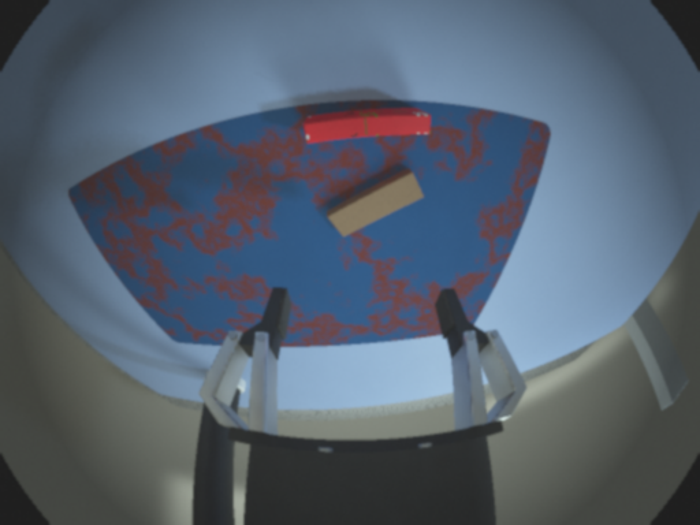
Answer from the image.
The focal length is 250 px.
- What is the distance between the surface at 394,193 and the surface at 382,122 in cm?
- ~6 centimetres
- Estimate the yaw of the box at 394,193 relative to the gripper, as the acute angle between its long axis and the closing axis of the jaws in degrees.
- ~31 degrees
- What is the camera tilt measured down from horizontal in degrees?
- ~47 degrees
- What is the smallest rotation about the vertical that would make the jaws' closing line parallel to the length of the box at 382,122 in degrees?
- ~6 degrees
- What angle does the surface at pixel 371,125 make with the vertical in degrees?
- ~89 degrees
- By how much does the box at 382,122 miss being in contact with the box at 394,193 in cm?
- ~3 centimetres
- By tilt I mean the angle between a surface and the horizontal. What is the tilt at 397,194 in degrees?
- ~0 degrees
